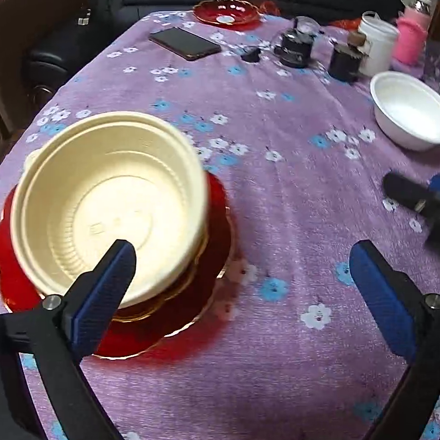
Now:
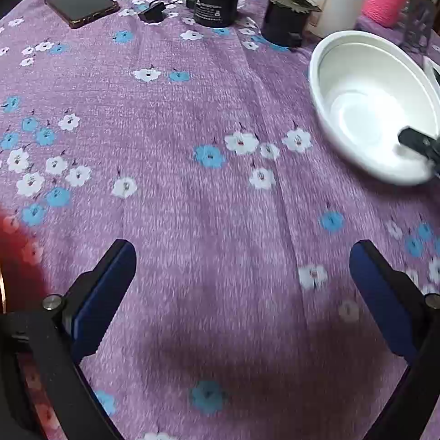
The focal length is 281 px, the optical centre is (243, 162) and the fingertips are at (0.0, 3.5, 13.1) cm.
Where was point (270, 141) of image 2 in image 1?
[352, 135]
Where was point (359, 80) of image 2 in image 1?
[396, 103]
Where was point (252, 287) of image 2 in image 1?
[360, 207]
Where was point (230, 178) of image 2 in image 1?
[334, 153]
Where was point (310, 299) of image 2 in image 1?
[392, 216]
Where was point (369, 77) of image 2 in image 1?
[403, 102]
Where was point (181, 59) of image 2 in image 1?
[284, 87]
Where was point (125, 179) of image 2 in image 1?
[272, 152]
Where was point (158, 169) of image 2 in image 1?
[292, 147]
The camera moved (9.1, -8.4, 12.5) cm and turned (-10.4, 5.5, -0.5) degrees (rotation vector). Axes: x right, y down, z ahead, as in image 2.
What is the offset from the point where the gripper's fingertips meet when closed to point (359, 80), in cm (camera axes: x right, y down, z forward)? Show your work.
In image 1: (396, 103)
Lens distortion: too large to triangulate
Estimated depth ≈ 26.9 cm
Right of the camera ≈ 12.2 cm
Down from the camera ≈ -8.7 cm
Offset = (right, down, depth) − fingertips = (12.2, -8.7, 26.9) − (0.0, 3.5, 13.1) = (12.2, -12.2, 13.8) cm
Between the fingers? no
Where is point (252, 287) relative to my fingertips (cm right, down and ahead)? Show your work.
In image 1: (360, 207)
Lens distortion: significant, but it mostly cancels in the depth
Without the rotation = (360, 207) rotated by (10.4, -5.5, 0.5) degrees = (328, 156)
Shift in y = 156 − 287 = -131 px
Pixels from centre = 156 − 162 = -6 px
Depth = (focal length × move down − pixels from centre × move ahead) ÷ shift = (281 × (-8.4) − (-6) × 12.5) ÷ (-131) = (-2360.4 − (-75)) ÷ (-131) = -2285.4 ÷ (-131) = 17.4 cm
Right of the camera ≈ 0.6 cm
Down from the camera ≈ 8.3 cm
Offset = (right, down, depth) − fingertips = (0.6, 8.3, 17.4) − (0.0, 3.5, 13.1) = (0.6, 4.8, 4.3) cm
Between the fingers? no
